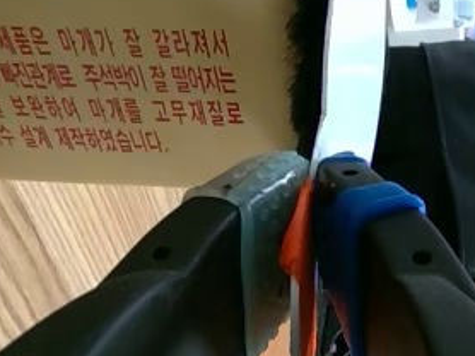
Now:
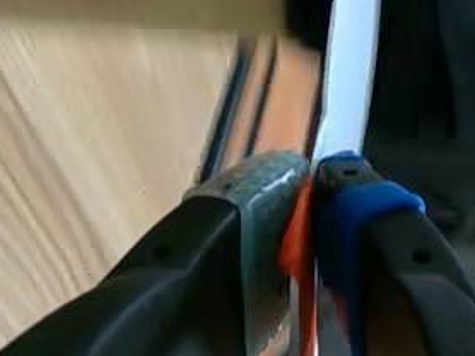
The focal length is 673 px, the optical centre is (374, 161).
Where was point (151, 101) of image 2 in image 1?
hidden
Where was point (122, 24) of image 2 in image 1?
[150, 181]
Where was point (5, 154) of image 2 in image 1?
[32, 299]
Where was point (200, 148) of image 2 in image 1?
hidden
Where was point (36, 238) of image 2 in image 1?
out of view
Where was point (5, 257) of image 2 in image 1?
out of view
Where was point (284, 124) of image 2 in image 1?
hidden
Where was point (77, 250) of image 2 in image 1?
out of view
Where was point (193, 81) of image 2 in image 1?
hidden
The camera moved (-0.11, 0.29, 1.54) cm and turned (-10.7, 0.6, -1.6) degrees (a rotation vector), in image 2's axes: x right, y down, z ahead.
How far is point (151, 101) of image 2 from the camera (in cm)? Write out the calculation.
In image 1: hidden, so can't triangulate
Estimated depth ≈ 30.8 cm
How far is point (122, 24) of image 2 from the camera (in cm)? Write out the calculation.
In image 1: (150, 181)
Lens distortion: small
Without the rotation = (150, 181) rotated by (10.7, -0.6, 1.6) degrees = (140, 48)
Disparity in y = 48 - 24 = 24 px
Pixels from centre = 48 - 161 = -113 px
Depth = (focal length · move down - pixels from centre · move ahead) / disparity = (673 · 0.29 - (-113) · 1.54) / 24 = (195.17 - (-174.02)) / 24 = 369.19 / 24 = 15.4 cm
